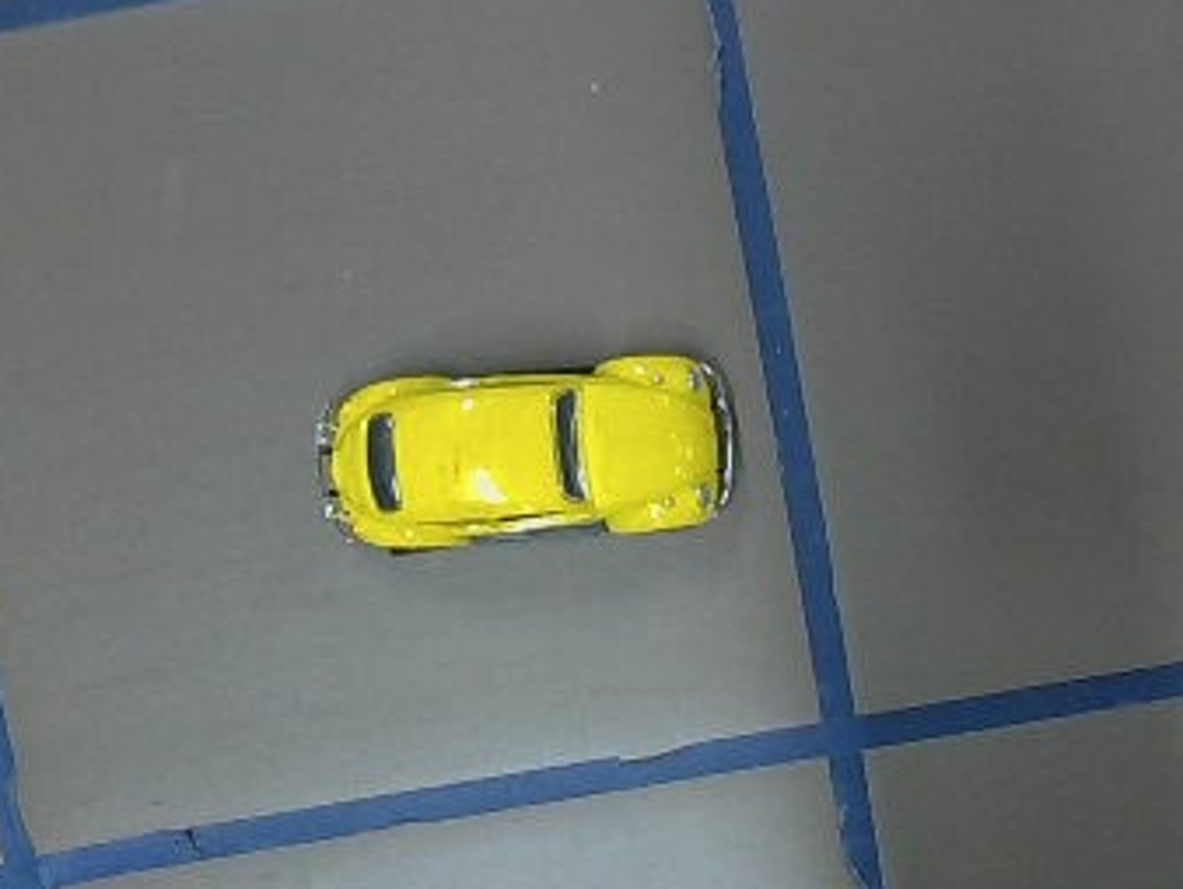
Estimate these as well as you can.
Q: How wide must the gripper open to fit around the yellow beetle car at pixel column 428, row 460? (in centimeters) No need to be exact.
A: About 4 cm
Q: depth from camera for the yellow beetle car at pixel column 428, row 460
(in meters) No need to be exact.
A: About 0.43 m
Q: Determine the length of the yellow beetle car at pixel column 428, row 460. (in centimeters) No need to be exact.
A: About 11 cm
